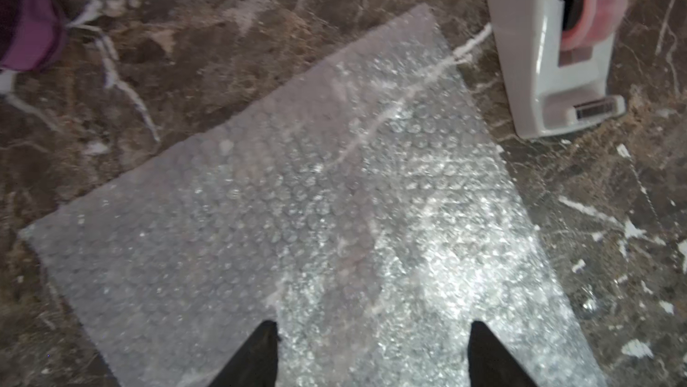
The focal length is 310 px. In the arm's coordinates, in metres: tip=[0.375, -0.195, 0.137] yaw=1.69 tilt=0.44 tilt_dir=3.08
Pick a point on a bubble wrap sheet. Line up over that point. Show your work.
Bubble wrap sheet: pixel (336, 217)
Where the gripper would land: (357, 230)
Gap right in the image ≈ -0.014 m
Gap up in the image ≈ 0.009 m
Image right, in the arm's axes = (cos(yaw), sin(yaw)) = (cos(1.69), sin(1.69)) = (-0.119, 0.993)
Image up, in the arm's axes = (-sin(yaw), cos(yaw)) = (-0.993, -0.119)
Move = gap right * image right + gap up * image up = -0.014 * (-0.119, 0.993) + 0.009 * (-0.993, -0.119) = (-0.007, -0.015) m
Goal = tip + move = (0.375, -0.195) + (-0.007, -0.015) = (0.368, -0.210) m
Length of the move = sqrt((-0.007)^2 + (-0.015)^2) = 0.017 m
Lined up before the move (within 0.02 m)? 0.017 < 0.02, so yes
